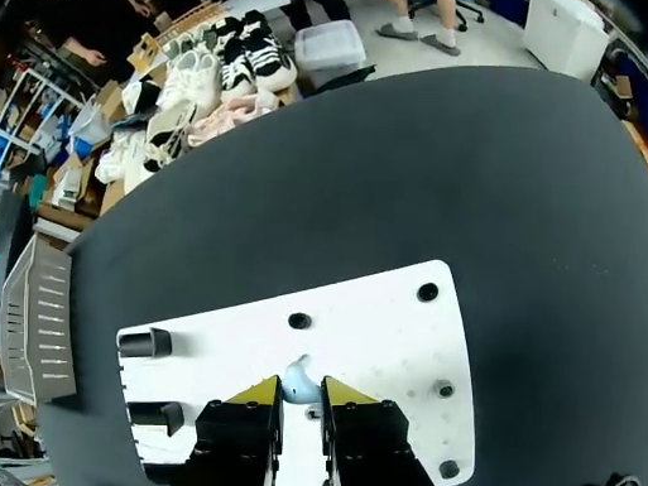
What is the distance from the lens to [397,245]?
0.573 ft

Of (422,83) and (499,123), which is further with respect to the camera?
(422,83)

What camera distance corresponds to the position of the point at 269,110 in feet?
1.588

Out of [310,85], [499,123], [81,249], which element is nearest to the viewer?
[499,123]

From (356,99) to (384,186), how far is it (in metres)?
0.100

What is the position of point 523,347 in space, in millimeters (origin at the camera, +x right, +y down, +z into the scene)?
(139, 65, 134)

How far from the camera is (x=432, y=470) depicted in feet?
0.377

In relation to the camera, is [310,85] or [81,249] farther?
[310,85]

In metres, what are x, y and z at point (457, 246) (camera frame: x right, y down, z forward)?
(0.091, 0.000, 0.165)

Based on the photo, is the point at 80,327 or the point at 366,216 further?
the point at 80,327

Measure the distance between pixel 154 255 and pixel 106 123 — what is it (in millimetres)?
1694

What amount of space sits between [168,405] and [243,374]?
0.065 meters

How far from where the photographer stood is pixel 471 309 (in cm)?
15.1

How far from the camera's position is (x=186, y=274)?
206 mm

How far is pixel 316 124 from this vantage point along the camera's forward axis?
22.2 cm

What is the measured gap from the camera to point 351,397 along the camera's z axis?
0.085 metres

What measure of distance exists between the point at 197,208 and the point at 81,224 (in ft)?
4.431

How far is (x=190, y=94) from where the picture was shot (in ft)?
1.948

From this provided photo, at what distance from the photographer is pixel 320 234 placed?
0.189 meters

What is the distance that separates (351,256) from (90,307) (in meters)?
0.321

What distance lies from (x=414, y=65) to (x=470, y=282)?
5.168 feet

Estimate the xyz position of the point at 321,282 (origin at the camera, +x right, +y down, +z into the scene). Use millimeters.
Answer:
(-2, 26, 178)

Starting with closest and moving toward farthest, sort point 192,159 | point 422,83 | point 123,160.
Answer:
point 422,83 < point 192,159 < point 123,160
